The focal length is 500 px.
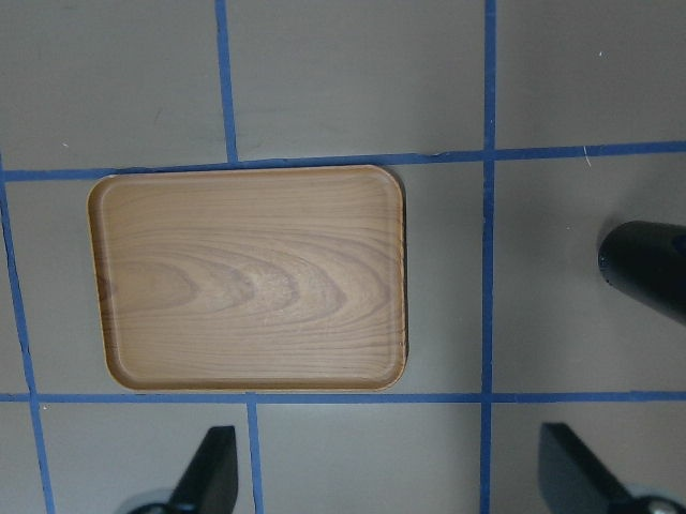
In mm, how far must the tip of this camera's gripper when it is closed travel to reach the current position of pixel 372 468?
397

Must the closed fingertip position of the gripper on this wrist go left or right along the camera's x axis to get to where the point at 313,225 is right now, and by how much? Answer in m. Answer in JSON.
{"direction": "left", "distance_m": 0.045}

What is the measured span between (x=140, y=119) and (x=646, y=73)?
46.5 cm

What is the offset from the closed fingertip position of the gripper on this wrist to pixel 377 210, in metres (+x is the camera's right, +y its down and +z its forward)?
(0.017, -0.102, 0.311)

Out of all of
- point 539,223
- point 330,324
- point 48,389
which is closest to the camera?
point 539,223

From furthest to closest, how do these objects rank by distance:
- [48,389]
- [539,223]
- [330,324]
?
[48,389] → [330,324] → [539,223]

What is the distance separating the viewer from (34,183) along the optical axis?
0.495m

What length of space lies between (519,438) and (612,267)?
19.8 centimetres

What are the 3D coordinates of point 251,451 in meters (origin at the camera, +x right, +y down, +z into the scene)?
(-0.103, 0.209, 0.529)

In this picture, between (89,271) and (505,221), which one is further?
(89,271)

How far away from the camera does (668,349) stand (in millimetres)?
476

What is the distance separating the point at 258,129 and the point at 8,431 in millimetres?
438

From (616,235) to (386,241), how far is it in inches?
8.04

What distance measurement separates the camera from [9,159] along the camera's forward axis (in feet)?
1.618

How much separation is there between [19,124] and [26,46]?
7.4 centimetres

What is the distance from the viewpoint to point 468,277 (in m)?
0.478

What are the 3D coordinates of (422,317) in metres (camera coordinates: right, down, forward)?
(0.074, 0.061, 0.489)

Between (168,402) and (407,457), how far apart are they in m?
0.258

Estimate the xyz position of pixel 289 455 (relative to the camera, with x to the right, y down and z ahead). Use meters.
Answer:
(-0.061, 0.212, 0.526)

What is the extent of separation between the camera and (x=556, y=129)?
44.9 cm

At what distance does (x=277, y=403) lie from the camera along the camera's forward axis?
516mm

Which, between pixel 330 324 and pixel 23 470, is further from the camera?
pixel 23 470

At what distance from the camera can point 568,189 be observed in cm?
45.7

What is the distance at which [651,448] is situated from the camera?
1.621 ft

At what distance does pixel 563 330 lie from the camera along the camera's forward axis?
1.576ft

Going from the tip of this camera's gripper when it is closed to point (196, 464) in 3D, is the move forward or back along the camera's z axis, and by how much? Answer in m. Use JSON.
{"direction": "back", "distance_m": 0.036}
